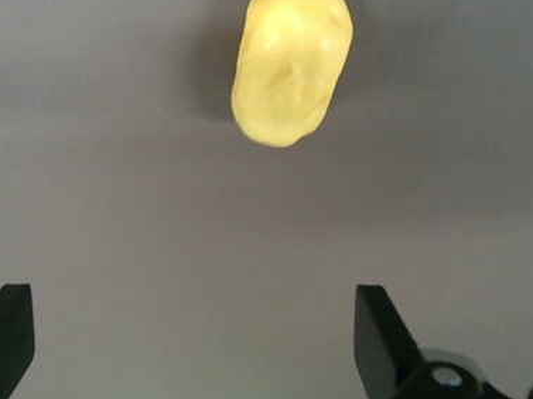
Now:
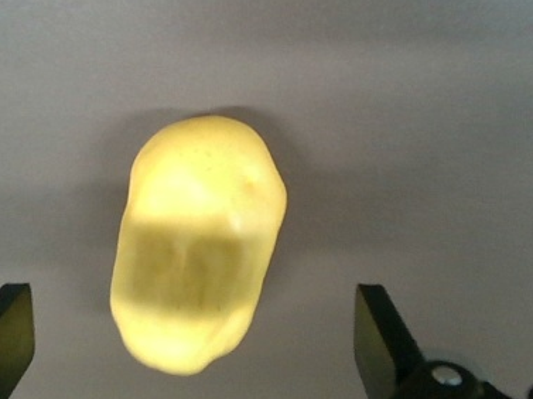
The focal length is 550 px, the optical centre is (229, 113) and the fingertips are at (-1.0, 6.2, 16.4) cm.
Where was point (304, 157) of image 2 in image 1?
[365, 2]
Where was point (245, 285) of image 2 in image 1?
[325, 86]
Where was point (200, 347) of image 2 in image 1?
[293, 128]
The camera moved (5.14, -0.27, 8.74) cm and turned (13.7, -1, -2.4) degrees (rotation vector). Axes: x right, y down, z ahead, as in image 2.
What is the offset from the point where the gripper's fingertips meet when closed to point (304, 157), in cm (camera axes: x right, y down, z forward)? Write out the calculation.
Match in image 1: (365, 2)
Lens distortion: small
Corrected for the turn = (365, 2) rotated by (-13.7, 1, 2.4) degrees = (374, 141)
Parallax in x = 374 − 304 = 70 px
Pixels from centre = 374 − 229 = 145 px
Depth = (focal length × move right − pixels from centre × move ahead) ÷ parallax = (550 × 5.14 − 145 × 8.74) ÷ 70 = (2827 − 1267.3) ÷ 70 = 1559.7 ÷ 70 = 22.3 cm
Right of the camera = (x − centre x) × depth ÷ focal length = (304 − 229) × 22.3 ÷ 550 = 3.0 cm
Down from the camera = (y − centre y) × depth ÷ focal length = (157 − 113) × 22.3 ÷ 550 = 1.8 cm
Offset = (right, down, depth) − fingertips = (3.0, 1.8, 22.3) − (-1.0, 6.2, 16.4) = (4.0, -4.4, 5.9) cm
Is that point where the fingertips would close? no
